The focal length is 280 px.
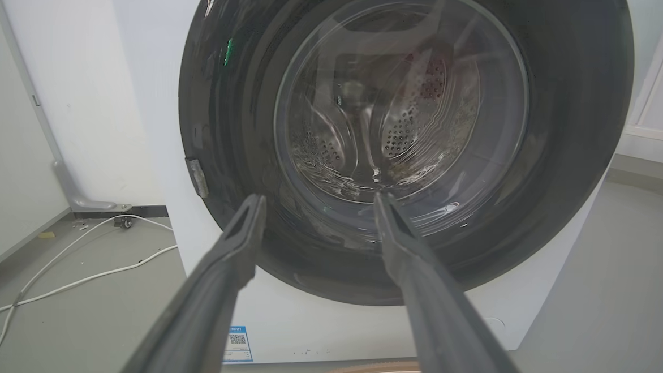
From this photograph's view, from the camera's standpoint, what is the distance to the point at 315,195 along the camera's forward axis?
15.83 inches

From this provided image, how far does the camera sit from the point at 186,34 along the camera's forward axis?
0.276 meters

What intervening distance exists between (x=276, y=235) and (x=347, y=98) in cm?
20.0

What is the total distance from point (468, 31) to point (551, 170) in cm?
19.4

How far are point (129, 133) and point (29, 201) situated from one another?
0.366m

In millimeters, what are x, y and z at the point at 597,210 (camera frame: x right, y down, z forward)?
(1023, 92, 1056)

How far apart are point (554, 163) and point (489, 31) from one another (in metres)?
0.175

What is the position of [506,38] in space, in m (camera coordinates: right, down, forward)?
(0.185, -0.157, 0.292)

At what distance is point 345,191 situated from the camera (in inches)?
16.58

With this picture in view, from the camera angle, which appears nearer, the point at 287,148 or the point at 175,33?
the point at 175,33

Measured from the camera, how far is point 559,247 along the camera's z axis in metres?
0.434

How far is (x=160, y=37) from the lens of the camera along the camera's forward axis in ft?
0.902

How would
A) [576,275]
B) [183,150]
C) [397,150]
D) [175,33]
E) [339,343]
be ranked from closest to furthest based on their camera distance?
[175,33] → [183,150] → [397,150] → [339,343] → [576,275]

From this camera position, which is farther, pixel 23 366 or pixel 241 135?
pixel 23 366

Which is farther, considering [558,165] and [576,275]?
[576,275]

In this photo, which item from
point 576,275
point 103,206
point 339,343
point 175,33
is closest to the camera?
point 175,33

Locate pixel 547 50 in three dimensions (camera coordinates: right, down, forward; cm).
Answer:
(22.4, -14.1, 28.3)

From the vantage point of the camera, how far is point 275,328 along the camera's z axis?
0.485m

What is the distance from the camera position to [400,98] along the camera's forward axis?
0.366 metres

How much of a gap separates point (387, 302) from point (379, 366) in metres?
0.098

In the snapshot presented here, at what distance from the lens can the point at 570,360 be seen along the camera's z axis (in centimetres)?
56.6

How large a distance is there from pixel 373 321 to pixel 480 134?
35.0 centimetres

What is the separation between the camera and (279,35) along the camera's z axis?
0.899 feet
